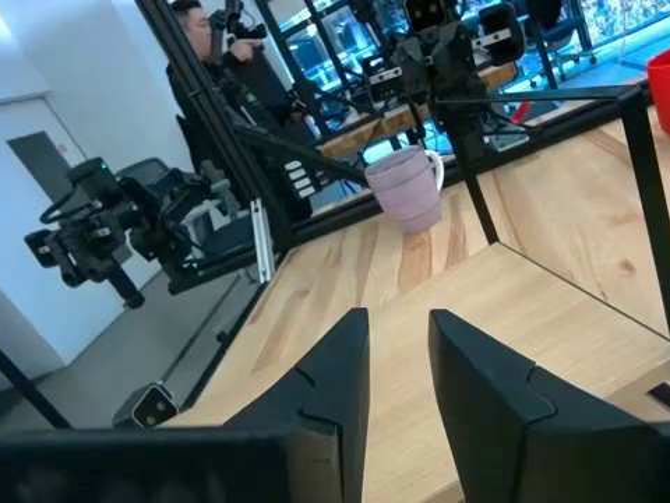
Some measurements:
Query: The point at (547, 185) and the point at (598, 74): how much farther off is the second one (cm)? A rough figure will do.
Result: 318
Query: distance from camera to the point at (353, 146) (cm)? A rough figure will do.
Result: 174
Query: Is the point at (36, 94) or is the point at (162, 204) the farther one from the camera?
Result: point at (36, 94)
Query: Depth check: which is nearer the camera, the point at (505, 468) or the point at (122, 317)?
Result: point at (505, 468)
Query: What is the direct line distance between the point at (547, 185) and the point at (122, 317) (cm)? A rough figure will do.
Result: 408
